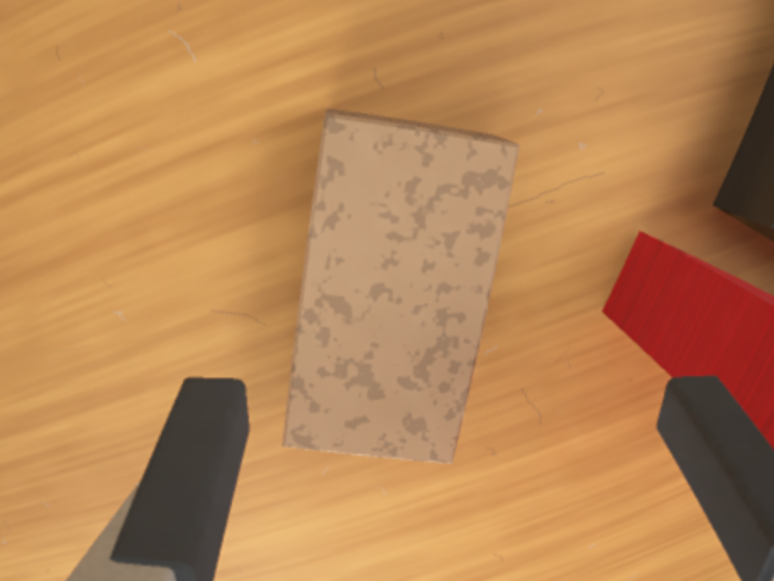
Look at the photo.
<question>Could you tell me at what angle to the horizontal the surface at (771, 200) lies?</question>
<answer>90°</answer>
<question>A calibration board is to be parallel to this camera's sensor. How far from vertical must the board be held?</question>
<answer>72°</answer>
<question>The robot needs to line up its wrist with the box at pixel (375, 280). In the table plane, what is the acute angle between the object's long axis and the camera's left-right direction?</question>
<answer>81°</answer>
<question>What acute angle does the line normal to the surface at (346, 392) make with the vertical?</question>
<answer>0°</answer>
